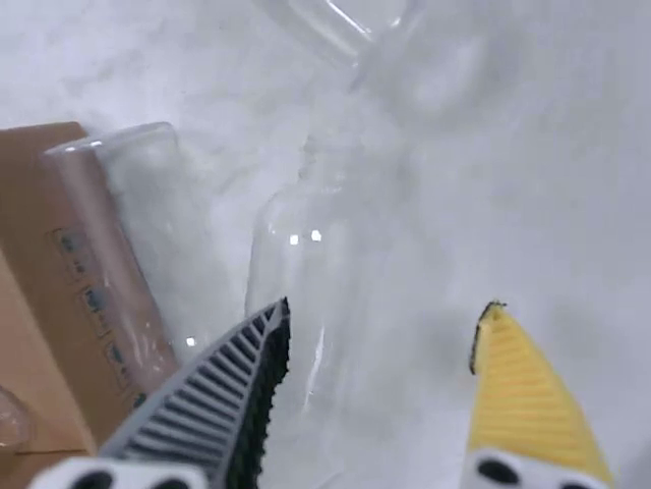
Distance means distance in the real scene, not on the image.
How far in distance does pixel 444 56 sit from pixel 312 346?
12.2cm

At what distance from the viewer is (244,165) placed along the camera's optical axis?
0.578ft

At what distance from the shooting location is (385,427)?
200 millimetres

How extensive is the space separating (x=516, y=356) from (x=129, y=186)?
159mm

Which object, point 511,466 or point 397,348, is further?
point 397,348

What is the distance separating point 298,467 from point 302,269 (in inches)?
4.00

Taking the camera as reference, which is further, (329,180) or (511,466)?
(329,180)

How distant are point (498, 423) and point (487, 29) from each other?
11.7cm

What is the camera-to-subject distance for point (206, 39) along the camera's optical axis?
16.4 centimetres

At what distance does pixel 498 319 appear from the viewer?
0.116m

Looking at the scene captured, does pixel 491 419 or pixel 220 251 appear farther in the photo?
pixel 220 251

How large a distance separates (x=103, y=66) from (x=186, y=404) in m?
0.144

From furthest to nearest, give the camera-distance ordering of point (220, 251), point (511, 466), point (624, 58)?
1. point (220, 251)
2. point (624, 58)
3. point (511, 466)

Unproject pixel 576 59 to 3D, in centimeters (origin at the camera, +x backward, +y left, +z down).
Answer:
(-14.1, -7.6, -5.7)

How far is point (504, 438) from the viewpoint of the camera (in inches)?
3.27

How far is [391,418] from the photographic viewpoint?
0.647 ft

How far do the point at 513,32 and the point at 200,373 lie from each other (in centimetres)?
13.3

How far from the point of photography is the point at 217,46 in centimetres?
16.4

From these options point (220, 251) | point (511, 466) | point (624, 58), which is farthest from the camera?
point (220, 251)

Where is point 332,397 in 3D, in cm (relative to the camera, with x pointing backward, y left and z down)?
(-20.1, -0.2, 6.6)

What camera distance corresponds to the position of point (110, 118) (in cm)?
18.3

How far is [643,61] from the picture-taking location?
0.449ft

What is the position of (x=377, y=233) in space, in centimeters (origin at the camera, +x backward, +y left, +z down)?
(-17.3, -1.9, -0.5)
